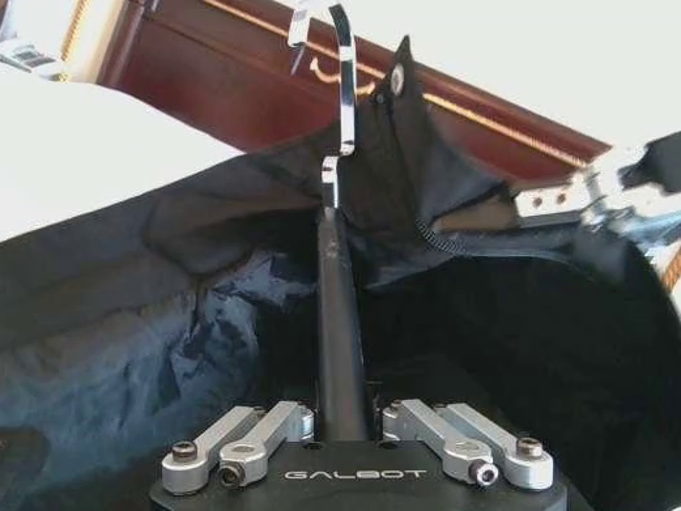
Point (75, 34) sits 7 feet from the camera.
Point (455, 84) and point (276, 39) are 2 feet apart.
The estimated distance from point (245, 141) to point (600, 35) is 4 feet.
Point (276, 39) sits 6 feet from the camera.
